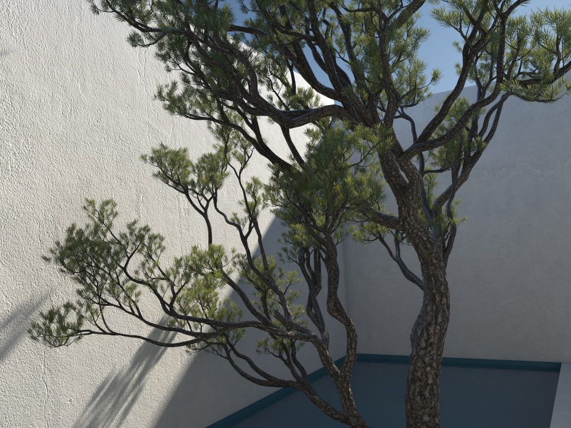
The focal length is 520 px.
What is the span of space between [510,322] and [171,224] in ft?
11.5

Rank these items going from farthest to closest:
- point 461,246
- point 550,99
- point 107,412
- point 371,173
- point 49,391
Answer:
point 461,246 → point 371,173 → point 107,412 → point 49,391 → point 550,99

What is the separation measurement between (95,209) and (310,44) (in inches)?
57.5

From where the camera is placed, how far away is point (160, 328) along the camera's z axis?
2.57m

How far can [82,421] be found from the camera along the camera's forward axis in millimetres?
2758

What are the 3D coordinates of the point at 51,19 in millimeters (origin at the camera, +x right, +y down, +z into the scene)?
(-1259, -1046, 2879)

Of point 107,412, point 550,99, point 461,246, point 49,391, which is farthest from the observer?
point 461,246

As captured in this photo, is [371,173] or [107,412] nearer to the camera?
[107,412]

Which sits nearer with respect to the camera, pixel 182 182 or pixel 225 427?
pixel 182 182

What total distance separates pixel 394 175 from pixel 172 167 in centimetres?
107

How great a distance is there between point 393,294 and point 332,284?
3.49 metres

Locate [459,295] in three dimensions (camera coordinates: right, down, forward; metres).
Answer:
(1.79, 0.84, 5.33)

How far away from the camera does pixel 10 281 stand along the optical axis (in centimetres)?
250

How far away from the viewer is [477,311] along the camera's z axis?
524 centimetres

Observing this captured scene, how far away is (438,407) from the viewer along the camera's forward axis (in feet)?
8.28

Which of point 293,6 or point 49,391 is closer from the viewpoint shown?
point 49,391

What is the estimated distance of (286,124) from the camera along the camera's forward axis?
7.26 feet

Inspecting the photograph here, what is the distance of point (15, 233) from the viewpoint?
100 inches

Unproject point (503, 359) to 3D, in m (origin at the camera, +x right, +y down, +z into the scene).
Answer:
(2.16, 1.44, 5.10)

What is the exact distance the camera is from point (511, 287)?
5096 mm

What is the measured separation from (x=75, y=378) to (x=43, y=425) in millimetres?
279

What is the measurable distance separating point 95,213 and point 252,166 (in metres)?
1.94

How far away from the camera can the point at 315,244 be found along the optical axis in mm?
2476
